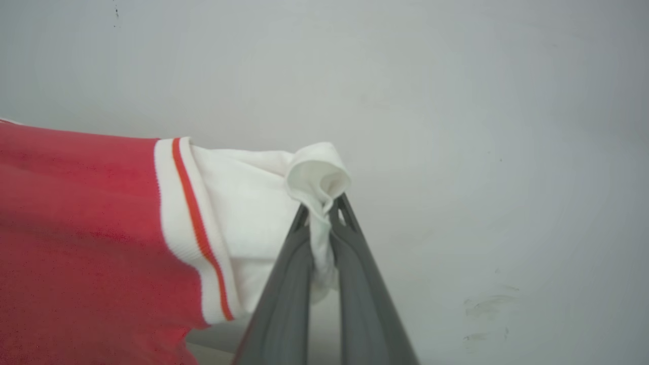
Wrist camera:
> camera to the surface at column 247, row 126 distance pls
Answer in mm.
343
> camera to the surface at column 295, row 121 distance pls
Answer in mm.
339
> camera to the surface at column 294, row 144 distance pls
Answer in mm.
348
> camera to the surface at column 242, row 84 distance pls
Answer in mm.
323
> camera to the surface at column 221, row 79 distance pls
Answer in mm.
321
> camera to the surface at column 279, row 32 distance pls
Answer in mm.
297
